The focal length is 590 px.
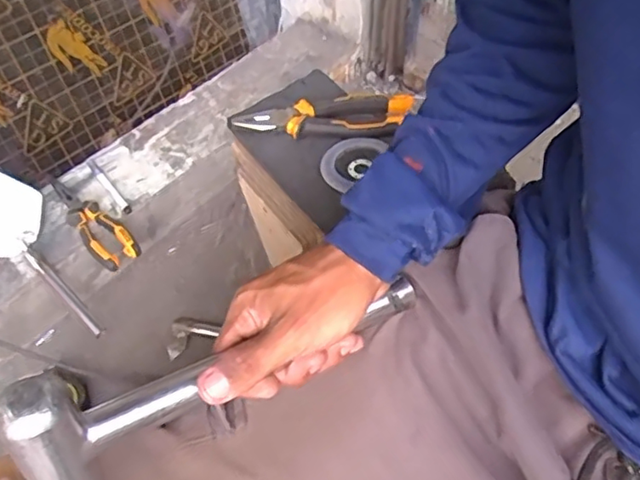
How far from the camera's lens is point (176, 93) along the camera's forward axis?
3.611 ft

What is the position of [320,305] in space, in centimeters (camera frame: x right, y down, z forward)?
(0.0, 3.9, 35.6)

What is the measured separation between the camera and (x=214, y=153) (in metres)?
0.932

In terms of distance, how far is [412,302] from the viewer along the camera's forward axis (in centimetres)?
41.6

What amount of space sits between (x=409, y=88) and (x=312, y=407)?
846 millimetres

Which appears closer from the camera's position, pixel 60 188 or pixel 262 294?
pixel 262 294

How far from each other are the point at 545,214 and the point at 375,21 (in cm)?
79.2

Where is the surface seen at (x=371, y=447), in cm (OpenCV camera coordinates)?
(3.2, 12.8, 37.0)

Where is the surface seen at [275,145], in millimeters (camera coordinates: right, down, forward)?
(-50, -105, 653)

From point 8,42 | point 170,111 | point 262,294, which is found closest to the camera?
point 262,294

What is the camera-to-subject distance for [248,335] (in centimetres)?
36.9

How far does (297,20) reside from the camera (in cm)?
115.5

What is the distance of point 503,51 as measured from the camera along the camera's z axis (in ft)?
1.177

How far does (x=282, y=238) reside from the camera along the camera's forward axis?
640 mm

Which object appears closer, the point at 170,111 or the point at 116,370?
the point at 116,370

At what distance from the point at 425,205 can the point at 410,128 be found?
0.181 ft

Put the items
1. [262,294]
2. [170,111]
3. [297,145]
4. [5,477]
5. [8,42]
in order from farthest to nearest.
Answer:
1. [170,111]
2. [8,42]
3. [5,477]
4. [297,145]
5. [262,294]

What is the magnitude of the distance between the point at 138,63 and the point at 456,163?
2.637ft

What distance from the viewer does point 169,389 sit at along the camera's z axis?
13.74 inches

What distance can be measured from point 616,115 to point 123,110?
3.047 feet

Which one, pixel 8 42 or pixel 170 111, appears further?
pixel 170 111

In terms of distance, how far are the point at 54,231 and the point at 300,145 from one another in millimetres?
418

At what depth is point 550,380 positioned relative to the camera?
0.357 meters
